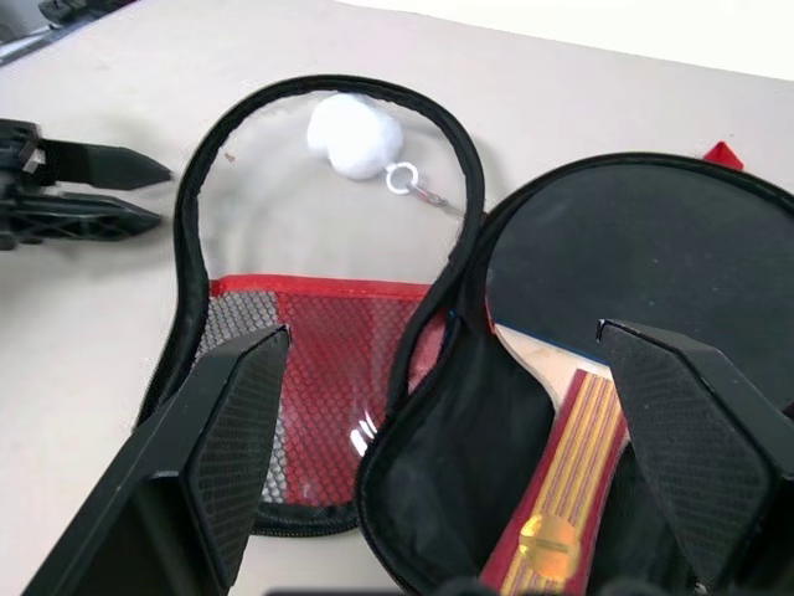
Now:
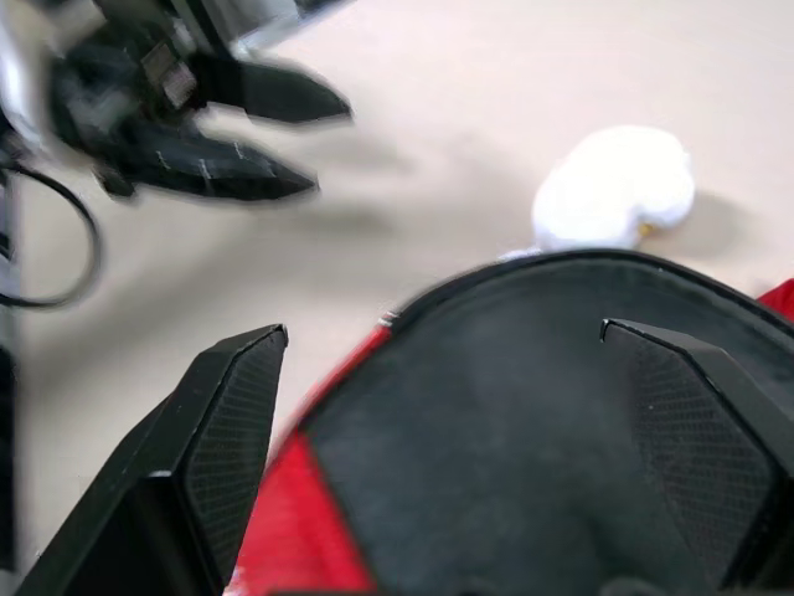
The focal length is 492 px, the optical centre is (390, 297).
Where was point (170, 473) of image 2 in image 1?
on the gripper
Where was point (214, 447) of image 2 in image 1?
on the gripper
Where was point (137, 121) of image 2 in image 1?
moved
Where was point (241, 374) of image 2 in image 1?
on the gripper
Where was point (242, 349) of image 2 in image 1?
on the gripper
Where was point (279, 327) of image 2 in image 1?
on the gripper
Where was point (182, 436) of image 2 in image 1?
on the gripper
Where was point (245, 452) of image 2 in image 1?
on the gripper
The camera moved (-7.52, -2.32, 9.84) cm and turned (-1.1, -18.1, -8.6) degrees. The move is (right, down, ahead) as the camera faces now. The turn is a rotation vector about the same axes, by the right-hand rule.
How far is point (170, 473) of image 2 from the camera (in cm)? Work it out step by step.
In image 1: it moves with the camera, so can't triangulate
Estimated depth: about 5.8 cm
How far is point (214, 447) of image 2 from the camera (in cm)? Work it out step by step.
In image 1: it moves with the camera, so can't triangulate
Estimated depth: about 6.7 cm
